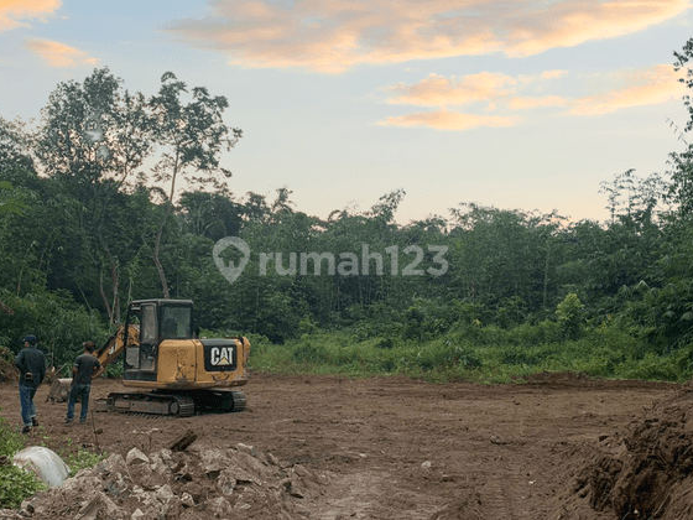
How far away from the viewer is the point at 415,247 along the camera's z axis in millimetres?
38773

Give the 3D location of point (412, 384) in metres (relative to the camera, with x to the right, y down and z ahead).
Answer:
(1.84, 3.46, 20.86)

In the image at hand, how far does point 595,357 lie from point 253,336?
14.0 metres

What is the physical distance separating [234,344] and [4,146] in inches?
944

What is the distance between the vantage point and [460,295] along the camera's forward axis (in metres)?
34.8

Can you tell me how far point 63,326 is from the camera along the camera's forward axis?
24384 mm

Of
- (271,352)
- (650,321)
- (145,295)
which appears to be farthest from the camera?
(145,295)

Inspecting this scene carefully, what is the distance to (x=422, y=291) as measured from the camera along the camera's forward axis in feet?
122

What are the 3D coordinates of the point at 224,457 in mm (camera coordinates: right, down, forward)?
(-1414, 2289, 8659)

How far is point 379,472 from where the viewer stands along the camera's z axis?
33.1ft

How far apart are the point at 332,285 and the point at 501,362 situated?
16604mm

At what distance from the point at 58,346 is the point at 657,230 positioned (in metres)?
22.5

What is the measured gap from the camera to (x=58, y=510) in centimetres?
644

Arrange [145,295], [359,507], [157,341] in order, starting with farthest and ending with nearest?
[145,295], [157,341], [359,507]

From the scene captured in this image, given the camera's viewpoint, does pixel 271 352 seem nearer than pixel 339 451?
No

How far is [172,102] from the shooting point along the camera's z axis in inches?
1205

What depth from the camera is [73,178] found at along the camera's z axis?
102 feet

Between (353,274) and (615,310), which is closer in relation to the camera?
(615,310)

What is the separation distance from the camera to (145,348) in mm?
14621

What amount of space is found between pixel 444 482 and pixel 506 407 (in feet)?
22.4

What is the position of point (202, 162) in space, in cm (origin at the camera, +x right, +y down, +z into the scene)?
(-605, -407, 3130)

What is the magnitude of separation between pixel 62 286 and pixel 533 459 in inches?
1008
